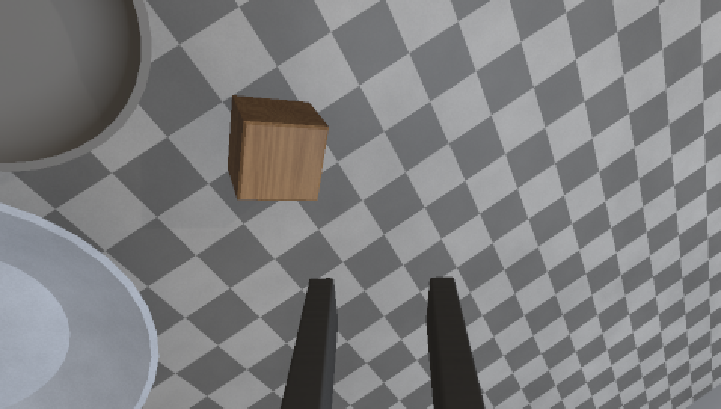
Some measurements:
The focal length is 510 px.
The block located at [275, 150] sits 18.6 centimetres from the camera.
distance from the spot at [516, 239] to the block located at [275, 150] is roughly 17.0 centimetres
The photo places the spot at [427, 150] at a depth of 24.5 centimetres.
The distance between the lens and the spot at [702, 372] is 47.6 centimetres.
The distance from the camera to the spot at [165, 396] comes out to 26.4 centimetres.
In camera coordinates, the spot at [97, 135] has a depth of 17.3 centimetres.
Measured from the camera, the closer of the spot at [516, 239] and the spot at [189, 138] is the spot at [189, 138].
Taking depth into account, the spot at [165, 396] and the spot at [97, 135] are 15.2 centimetres apart.
